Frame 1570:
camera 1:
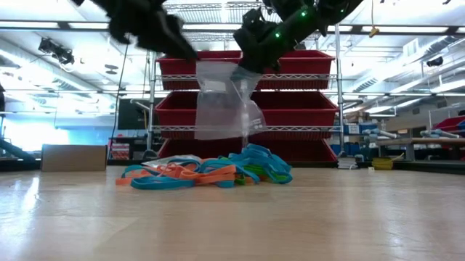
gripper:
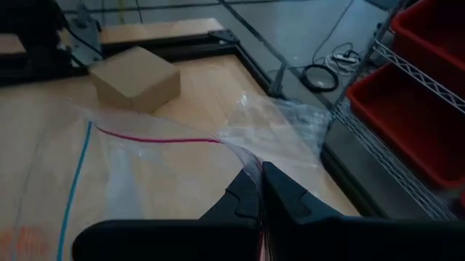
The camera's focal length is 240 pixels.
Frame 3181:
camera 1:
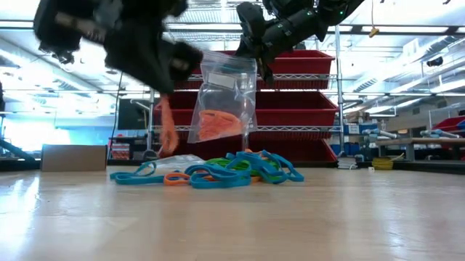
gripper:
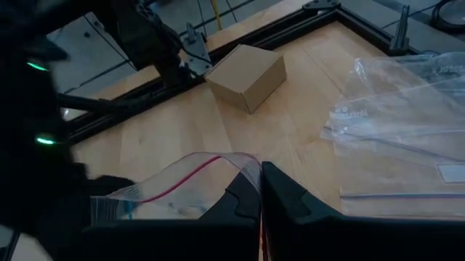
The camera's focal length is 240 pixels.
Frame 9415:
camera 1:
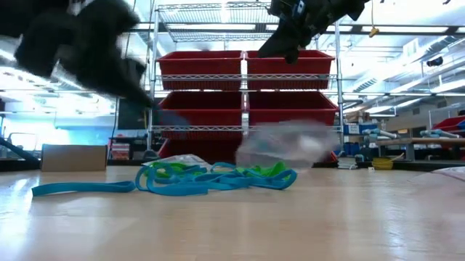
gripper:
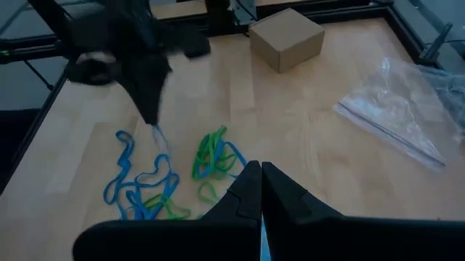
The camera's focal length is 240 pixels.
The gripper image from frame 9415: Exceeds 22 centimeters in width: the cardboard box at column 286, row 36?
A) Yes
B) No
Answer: B
